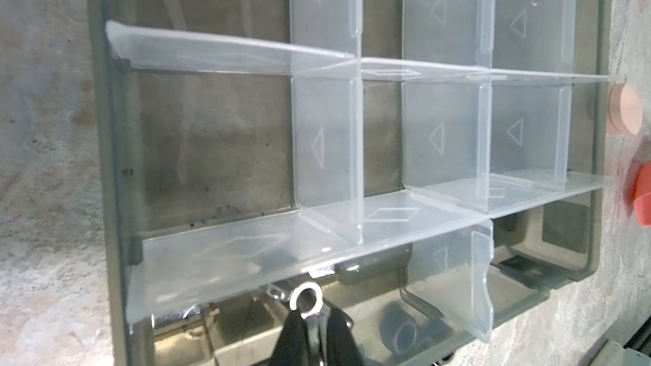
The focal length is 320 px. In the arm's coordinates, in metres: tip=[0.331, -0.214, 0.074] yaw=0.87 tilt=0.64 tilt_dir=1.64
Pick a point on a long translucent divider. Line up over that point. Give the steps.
Long translucent divider: pixel (242, 267)
Where the gripper would land: (313, 326)
Gap right in the image: about -0.016 m
Gap up in the image: about 0.013 m
Image right, in the arm's axes = (cos(yaw), sin(yaw)) = (cos(0.87), sin(0.87)) = (0.645, 0.764)
Image up, in the arm's axes = (-sin(yaw), cos(yaw)) = (-0.764, 0.645)
Move = gap right * image right + gap up * image up = -0.016 * (0.645, 0.764) + 0.013 * (-0.764, 0.645) = (-0.020, -0.004) m
Target = tip + move = (0.331, -0.214) + (-0.020, -0.004) = (0.311, -0.218) m
Distance to move = sqrt((-0.020)^2 + (-0.004)^2) = 0.02040 m
Lined up before moving (within 0.02 m)? 0.02040 >= 0.02, so no
